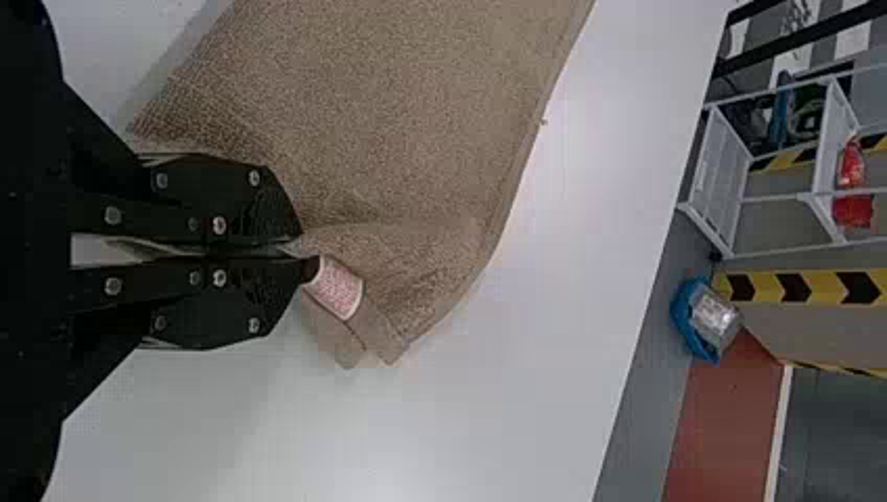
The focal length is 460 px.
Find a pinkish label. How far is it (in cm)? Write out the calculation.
Position in the image: (333, 287)
Edge pixels: (323, 304), (349, 270)
Apparent size = √((349 − 323)² + (304 − 270)²) = 43 px
True size ≈ 1.8 cm
Depth = focal length × true size / apparent size = 460 × 1.8 / 43 = 19.3 cm
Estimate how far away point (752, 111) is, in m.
2.32
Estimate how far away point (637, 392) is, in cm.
163.6
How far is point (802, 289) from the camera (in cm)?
171.3
